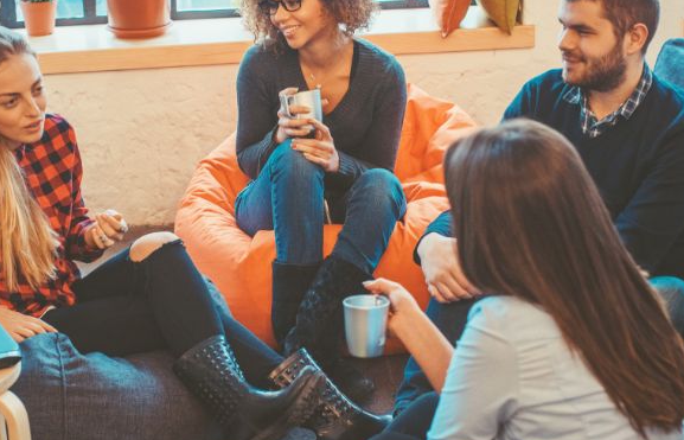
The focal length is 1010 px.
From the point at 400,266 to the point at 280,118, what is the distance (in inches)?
20.0

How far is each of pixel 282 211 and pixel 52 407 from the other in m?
0.78

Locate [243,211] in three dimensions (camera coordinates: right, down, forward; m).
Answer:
(-0.29, -0.02, 2.93)

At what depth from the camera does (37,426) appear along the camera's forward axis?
2003 millimetres

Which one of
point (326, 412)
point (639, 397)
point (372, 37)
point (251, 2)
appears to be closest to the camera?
point (639, 397)

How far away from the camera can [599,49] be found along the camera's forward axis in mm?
2196

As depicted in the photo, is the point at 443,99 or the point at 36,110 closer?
the point at 36,110

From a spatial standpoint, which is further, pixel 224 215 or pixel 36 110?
pixel 224 215

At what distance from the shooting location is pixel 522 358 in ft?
4.24

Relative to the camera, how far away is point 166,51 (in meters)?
3.74

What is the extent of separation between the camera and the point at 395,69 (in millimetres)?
2912

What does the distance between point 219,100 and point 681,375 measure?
107 inches

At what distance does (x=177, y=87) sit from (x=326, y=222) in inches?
50.3

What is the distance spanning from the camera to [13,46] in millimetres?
2136

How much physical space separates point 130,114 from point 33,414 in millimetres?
1995

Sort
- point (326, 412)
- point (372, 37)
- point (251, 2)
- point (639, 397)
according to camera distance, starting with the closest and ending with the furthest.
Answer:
point (639, 397), point (326, 412), point (251, 2), point (372, 37)

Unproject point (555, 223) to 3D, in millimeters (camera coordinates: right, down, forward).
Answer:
(271, 4, 1300)

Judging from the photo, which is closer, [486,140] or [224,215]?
[486,140]

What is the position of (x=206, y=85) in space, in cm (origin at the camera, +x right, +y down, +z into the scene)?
(-51, -51, 381)

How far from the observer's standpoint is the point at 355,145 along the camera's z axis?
9.52 ft

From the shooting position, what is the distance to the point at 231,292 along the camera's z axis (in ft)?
9.11

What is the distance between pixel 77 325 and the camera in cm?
225

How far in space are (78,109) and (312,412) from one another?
211 centimetres
